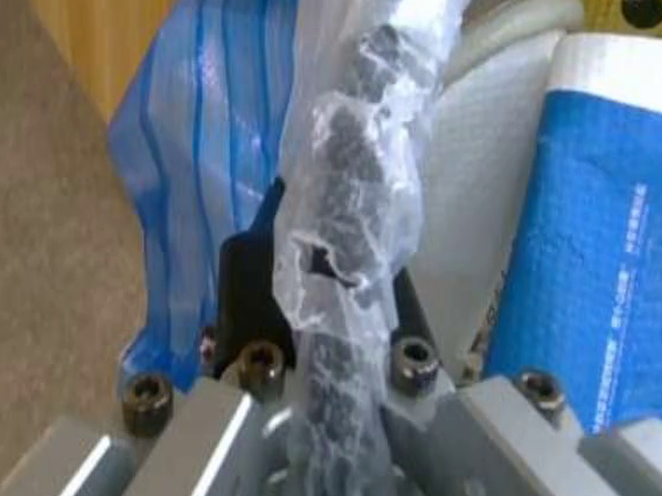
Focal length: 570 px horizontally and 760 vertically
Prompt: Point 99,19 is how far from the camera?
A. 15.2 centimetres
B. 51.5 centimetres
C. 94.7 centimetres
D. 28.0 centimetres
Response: B. 51.5 centimetres

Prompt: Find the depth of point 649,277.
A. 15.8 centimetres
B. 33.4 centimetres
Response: A. 15.8 centimetres

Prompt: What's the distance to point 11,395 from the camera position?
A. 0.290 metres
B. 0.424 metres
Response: B. 0.424 metres

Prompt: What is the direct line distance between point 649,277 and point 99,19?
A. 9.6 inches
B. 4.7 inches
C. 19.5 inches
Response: C. 19.5 inches

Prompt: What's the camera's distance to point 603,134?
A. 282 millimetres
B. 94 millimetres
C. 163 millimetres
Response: C. 163 millimetres

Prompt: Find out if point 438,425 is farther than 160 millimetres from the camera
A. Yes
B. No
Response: B. No

